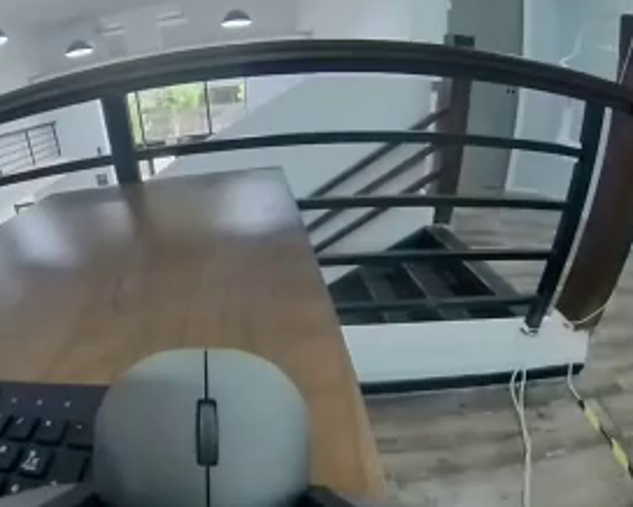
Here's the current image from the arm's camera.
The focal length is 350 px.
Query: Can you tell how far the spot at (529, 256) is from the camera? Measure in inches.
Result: 47.6 inches
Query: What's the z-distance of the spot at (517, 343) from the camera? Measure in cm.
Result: 132.1 centimeters
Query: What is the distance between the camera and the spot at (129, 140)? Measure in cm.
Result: 81.4 centimeters
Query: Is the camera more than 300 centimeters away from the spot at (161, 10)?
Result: yep
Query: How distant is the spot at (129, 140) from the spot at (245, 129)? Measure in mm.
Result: 1408 millimeters
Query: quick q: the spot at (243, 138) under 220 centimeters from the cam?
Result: yep
